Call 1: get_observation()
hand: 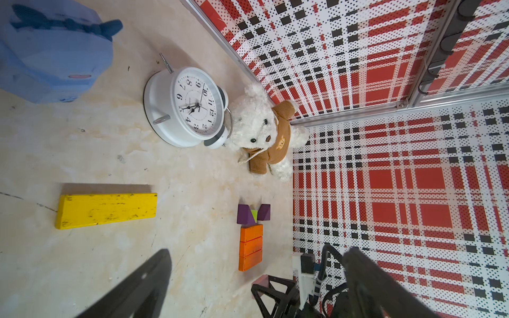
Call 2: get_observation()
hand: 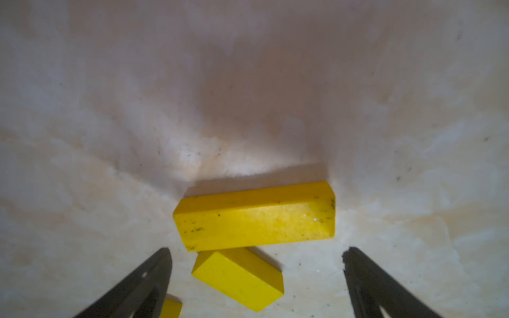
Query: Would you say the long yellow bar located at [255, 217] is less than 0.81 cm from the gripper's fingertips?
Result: no
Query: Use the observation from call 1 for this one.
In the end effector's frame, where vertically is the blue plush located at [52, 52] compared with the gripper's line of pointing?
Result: up 9 cm
